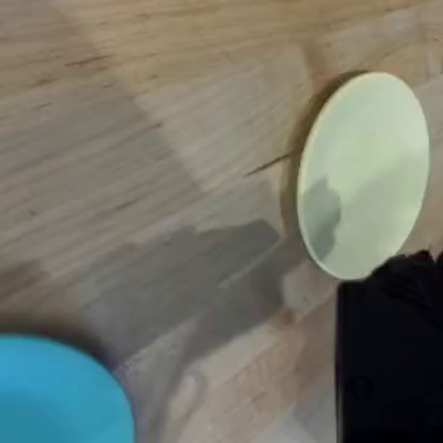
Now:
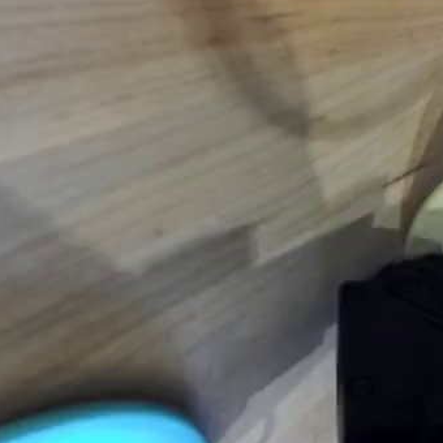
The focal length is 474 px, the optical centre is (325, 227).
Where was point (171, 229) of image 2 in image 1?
[44, 211]
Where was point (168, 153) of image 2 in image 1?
[26, 157]
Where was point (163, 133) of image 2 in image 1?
[18, 144]
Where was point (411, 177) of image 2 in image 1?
[278, 166]
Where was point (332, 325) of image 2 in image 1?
[236, 294]
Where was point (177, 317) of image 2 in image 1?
[68, 278]
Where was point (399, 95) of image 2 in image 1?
[236, 102]
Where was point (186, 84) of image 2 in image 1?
[29, 111]
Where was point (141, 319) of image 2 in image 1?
[35, 278]
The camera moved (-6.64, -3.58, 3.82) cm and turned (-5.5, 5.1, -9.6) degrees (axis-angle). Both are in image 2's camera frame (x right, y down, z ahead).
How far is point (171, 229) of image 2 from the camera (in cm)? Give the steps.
Same point in image 1: (44, 211)
Lens distortion: small
Corrected for the turn = (44, 211) rotated by (5.5, -5.1, 9.6) degrees = (-9, 109)
Disparity in x = -9 - 171 = -180 px
Pixels from centre = -9 - 325 = -334 px
Depth = (focal length * move right - pixels from centre * move ahead) / disparity = (474 * (-6.64) - (-334) * 3.82) / (-180) = (-3147.36 - (-1275.88)) / (-180) = -1871.48 / (-180) = 10.4 cm
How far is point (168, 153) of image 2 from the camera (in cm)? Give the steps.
Same point in image 1: (26, 157)
Lens distortion: small
Corrected for the turn = (26, 157) rotated by (5.5, -5.1, 9.6) degrees = (-23, 46)
Disparity in x = -23 - 168 = -191 px
Pixels from centre = -23 - 325 = -348 px
Depth = (focal length * move right - pixels from centre * move ahead) / disparity = (474 * (-6.64) - (-348) * 3.82) / (-191) = (-3147.36 - (-1329.36)) / (-191) = -1818 / (-191) = 9.5 cm
